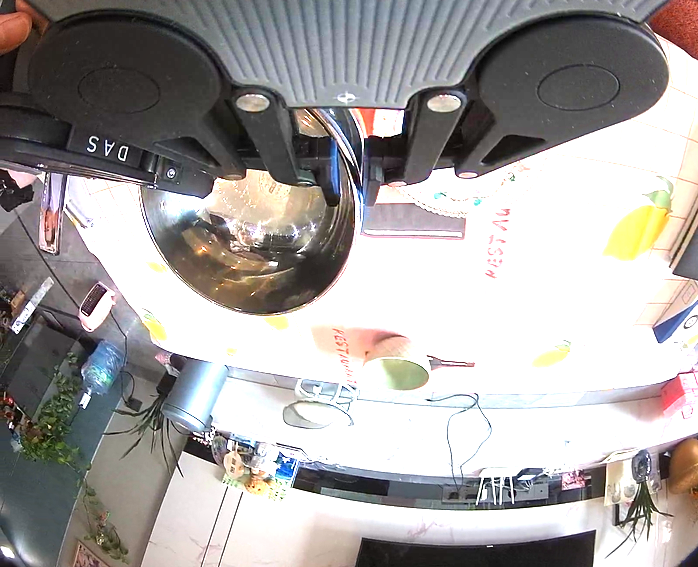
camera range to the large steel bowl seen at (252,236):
8 inches
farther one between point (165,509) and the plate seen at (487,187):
Point (165,509)
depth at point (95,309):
50 inches
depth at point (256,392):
63 inches
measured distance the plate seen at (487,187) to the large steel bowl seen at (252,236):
8 inches
